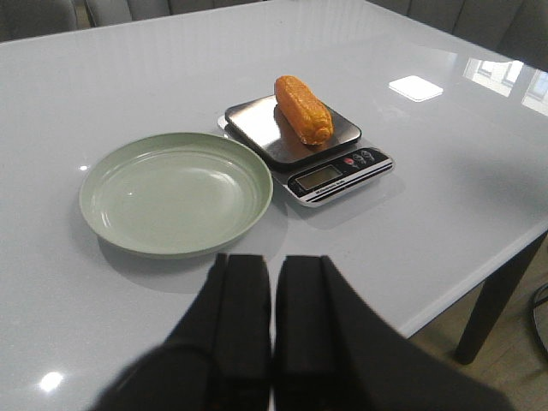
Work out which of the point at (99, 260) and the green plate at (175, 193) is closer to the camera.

the point at (99, 260)

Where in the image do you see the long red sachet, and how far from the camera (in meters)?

long red sachet not visible

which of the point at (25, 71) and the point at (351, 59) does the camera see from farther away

the point at (351, 59)

